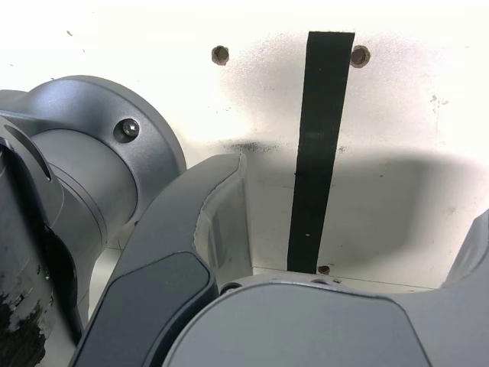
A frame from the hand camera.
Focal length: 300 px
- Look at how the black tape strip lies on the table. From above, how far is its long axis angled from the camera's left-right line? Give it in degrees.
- 90 deg.
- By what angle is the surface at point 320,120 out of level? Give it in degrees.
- 1 deg.
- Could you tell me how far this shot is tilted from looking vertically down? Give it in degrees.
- 32 deg.
